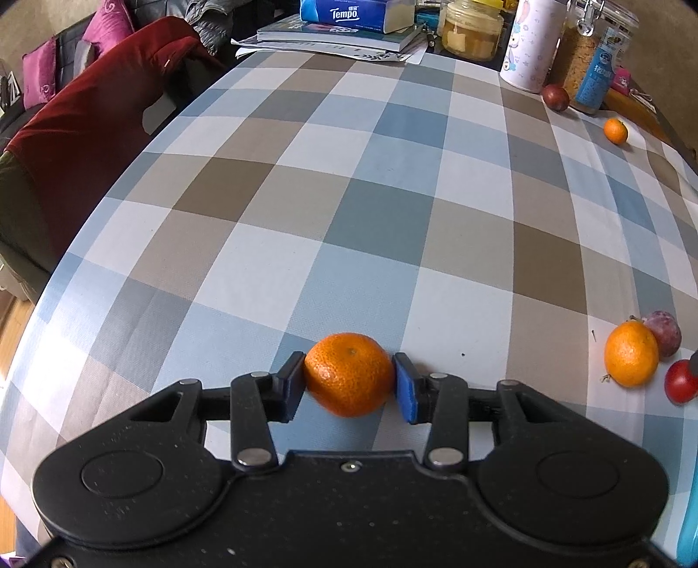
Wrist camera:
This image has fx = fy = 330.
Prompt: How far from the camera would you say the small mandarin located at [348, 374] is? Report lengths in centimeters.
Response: Approximately 13.0 centimeters.

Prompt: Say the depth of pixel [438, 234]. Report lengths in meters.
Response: About 0.216 meters from the camera.

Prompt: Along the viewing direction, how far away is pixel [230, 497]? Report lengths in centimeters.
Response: About 4.7 centimeters from the camera.

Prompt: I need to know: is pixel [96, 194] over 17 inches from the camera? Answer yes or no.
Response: No.

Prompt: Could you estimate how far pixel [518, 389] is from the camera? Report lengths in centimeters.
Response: Somewhere near 9.0 centimeters.

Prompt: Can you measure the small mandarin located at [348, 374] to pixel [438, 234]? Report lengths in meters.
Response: I'd say 0.127 meters.

